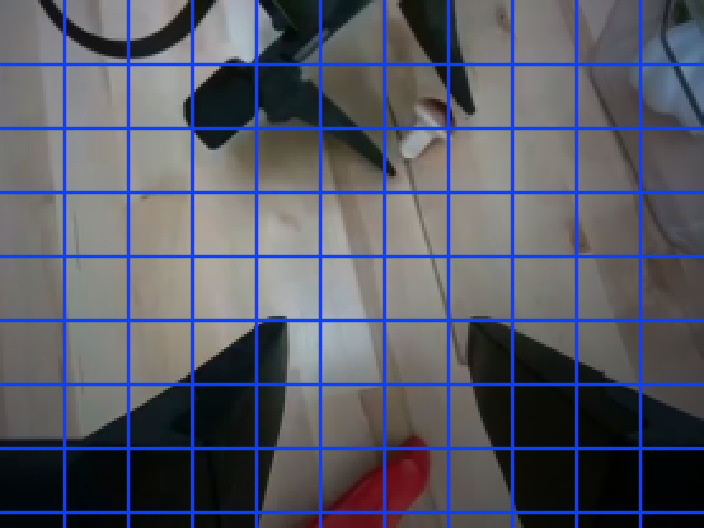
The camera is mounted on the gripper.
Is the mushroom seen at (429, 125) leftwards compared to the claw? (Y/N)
N.
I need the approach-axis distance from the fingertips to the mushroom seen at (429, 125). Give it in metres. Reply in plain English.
Only counting the approach direction, the mushroom seen at (429, 125) is forward of the fingertip plane by 0.179 m.
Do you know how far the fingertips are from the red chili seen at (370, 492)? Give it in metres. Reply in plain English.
Distance from the claw tips to the red chili seen at (370, 492) is estimated at 0.149 m.
